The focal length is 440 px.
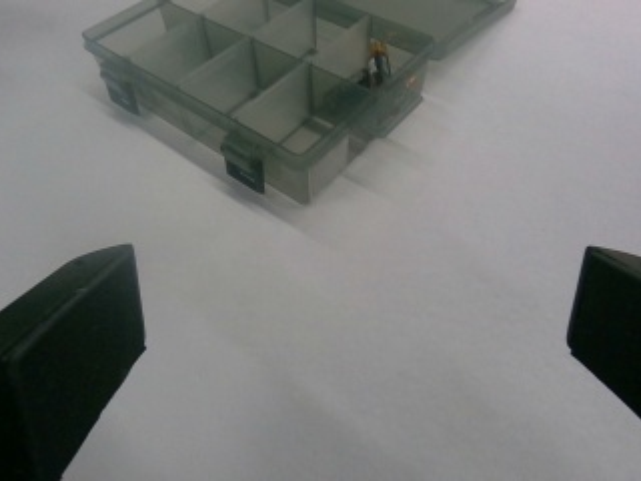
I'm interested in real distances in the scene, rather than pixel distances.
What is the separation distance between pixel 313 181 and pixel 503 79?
0.171 meters

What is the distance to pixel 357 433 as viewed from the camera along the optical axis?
18.3 centimetres

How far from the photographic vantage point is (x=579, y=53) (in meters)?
0.320

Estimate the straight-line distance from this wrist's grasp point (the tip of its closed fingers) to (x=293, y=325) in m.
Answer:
0.106

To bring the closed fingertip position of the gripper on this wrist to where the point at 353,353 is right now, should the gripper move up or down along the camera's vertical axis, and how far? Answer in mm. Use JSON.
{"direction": "down", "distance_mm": 46}

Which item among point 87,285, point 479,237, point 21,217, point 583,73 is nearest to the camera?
point 87,285

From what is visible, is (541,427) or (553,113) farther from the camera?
(553,113)

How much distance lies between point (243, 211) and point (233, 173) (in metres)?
0.023

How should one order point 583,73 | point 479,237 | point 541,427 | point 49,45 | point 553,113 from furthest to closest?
point 49,45
point 583,73
point 553,113
point 479,237
point 541,427

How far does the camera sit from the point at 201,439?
18.4cm

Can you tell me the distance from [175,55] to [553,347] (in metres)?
0.288

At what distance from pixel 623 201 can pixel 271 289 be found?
0.201m

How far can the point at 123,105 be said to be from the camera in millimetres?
294

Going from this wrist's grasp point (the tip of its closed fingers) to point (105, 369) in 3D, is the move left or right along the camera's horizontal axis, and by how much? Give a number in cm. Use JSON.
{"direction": "left", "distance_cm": 4.4}

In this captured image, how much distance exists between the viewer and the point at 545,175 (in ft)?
0.842

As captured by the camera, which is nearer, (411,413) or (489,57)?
(411,413)

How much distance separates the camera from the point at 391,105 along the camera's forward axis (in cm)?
25.5

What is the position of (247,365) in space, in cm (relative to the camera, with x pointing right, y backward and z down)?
(-3.4, -20.1, 5.8)

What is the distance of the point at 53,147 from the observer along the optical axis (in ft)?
0.946

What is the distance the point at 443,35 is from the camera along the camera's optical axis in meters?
0.335

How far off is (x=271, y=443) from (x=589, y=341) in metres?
0.136

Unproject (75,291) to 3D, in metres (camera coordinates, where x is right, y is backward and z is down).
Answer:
(-0.039, -0.069, 0.008)

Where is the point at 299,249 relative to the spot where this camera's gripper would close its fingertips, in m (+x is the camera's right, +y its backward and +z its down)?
(-0.018, -0.122, -0.002)

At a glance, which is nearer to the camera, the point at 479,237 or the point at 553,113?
the point at 479,237

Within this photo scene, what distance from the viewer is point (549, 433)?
18.1 centimetres

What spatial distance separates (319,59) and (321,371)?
0.183m

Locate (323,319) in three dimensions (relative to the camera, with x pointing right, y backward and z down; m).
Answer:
(0.001, -0.212, 0.038)
